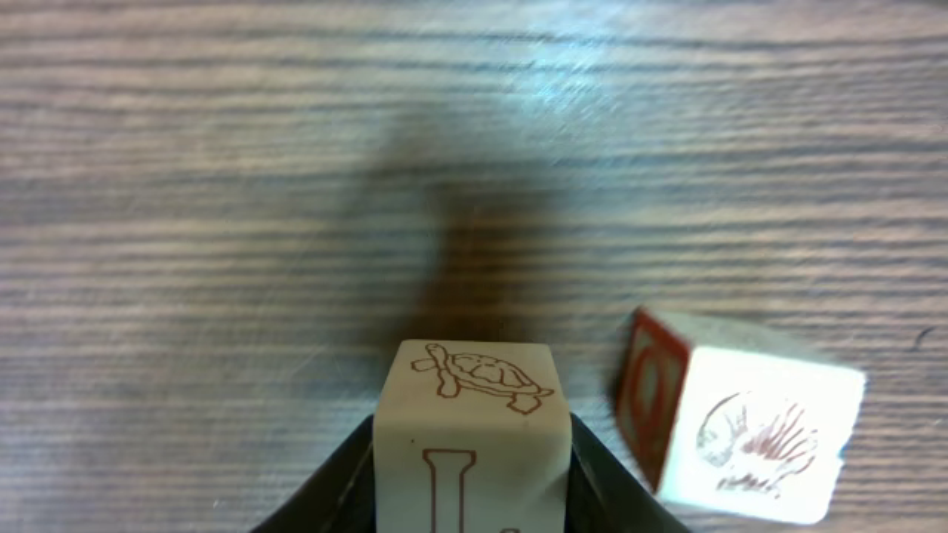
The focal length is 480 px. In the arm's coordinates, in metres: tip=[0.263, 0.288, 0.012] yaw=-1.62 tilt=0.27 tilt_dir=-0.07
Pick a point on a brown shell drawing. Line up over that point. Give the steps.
Brown shell drawing: at (759, 443)
Spot straight below the gripper: (468, 440)
Error right in the picture: about 0.050 m
Error up in the picture: about 0.005 m
Picture right, in the arm's axes = (cos(yaw), sin(yaw)) = (cos(-1.62), sin(-1.62)) = (-0.049, -0.999)
Picture up, in the arm's axes = (-sin(yaw), cos(yaw)) = (0.999, -0.049)
Move = error right * picture right + error up * picture up = 0.050 * (-0.049, -0.999) + 0.005 * (0.999, -0.049) = (0.003, -0.050) m
Target = tip + move = (0.263, 0.288) + (0.003, -0.050) = (0.266, 0.238) m
Length of the move = sqrt(0.003^2 + (-0.050)^2) = 0.050 m
Already lined up (within 0.02 m)? 0.050 >= 0.02, so no
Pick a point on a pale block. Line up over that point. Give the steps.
Pale block: at (471, 431)
Spot straight below the gripper: (468, 440)
Error right in the picture: about 0.000 m
Error up in the picture: about 0.011 m
Picture right, in the arm's axes = (cos(yaw), sin(yaw)) = (cos(-1.62), sin(-1.62)) = (-0.049, -0.999)
Picture up, in the arm's axes = (-sin(yaw), cos(yaw)) = (0.999, -0.049)
Move = error right * picture right + error up * picture up = 0.000 * (-0.049, -0.999) + 0.011 * (0.999, -0.049) = (0.011, -0.001) m
Target = tip + move = (0.263, 0.288) + (0.011, -0.001) = (0.274, 0.287) m
Length of the move = sqrt(0.011^2 + (-0.001)^2) = 0.011 m
Already lined up (within 0.02 m)? 0.011 < 0.02, so yes
